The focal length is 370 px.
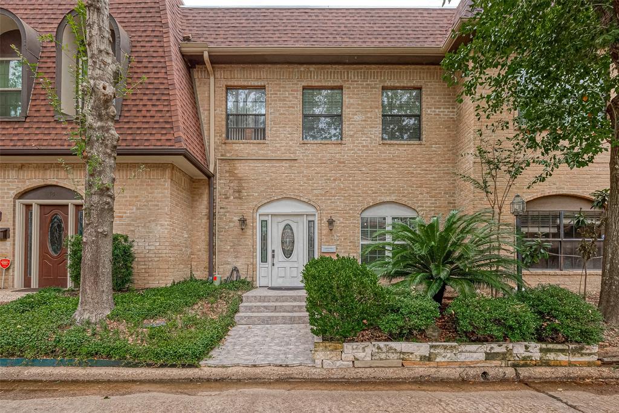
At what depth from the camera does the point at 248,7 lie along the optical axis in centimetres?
1068

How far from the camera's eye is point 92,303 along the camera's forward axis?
5598 mm

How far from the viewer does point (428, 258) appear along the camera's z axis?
565 cm

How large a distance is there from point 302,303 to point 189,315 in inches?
93.4

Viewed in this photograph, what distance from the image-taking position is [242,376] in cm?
469

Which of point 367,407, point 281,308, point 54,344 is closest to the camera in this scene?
point 367,407

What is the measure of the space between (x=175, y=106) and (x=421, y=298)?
624 cm

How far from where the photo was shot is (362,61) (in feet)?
31.5

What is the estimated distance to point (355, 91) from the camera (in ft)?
32.0

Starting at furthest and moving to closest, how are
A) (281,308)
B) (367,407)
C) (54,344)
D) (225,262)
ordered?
(225,262) > (281,308) > (54,344) > (367,407)

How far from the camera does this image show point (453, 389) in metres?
4.45

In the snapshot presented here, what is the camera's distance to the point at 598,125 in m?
6.16

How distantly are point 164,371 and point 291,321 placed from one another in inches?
111

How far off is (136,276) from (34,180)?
324cm

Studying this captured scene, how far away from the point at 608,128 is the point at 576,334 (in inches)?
129

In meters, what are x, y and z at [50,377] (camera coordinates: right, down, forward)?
(-3.26, 2.15, 4.65)

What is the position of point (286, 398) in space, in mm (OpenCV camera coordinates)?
(-263, 2165, 4172)

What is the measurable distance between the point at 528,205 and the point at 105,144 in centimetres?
905

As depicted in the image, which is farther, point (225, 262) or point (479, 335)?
point (225, 262)

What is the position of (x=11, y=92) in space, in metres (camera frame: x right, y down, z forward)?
(-6.75, -2.58, 8.37)

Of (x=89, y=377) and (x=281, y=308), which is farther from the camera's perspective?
(x=281, y=308)

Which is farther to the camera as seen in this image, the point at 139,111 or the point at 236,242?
the point at 236,242

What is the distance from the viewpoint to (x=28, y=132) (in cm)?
774
